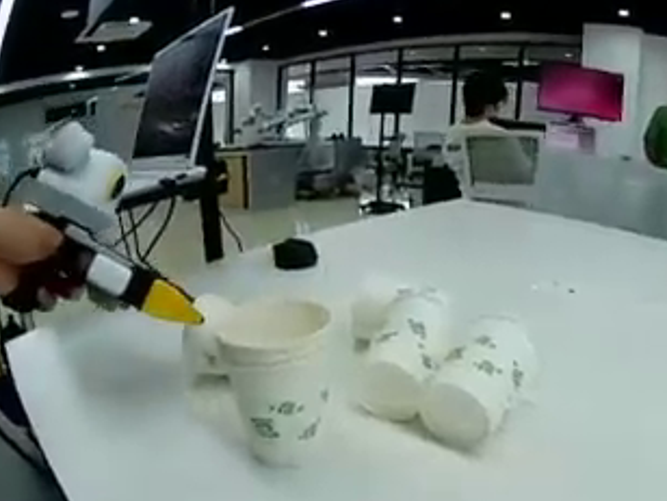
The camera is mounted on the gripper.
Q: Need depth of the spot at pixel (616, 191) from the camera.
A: 102.7 centimetres
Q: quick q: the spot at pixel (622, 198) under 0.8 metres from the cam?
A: no
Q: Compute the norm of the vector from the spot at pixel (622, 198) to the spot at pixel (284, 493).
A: 112.5 centimetres
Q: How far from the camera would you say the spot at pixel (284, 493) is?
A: 24.9 centimetres
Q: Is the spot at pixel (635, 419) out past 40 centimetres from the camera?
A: no
